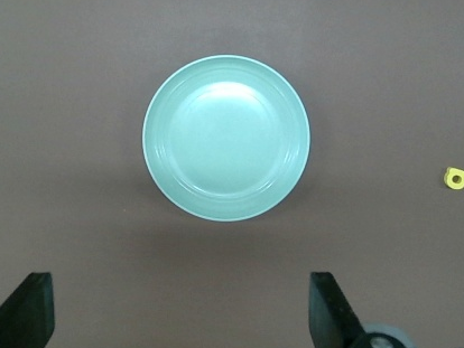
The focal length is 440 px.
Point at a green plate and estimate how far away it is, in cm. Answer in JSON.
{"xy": [226, 135], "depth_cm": 53.3}
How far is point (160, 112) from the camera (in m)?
0.522
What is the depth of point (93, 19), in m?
0.539
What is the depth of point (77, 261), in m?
0.553
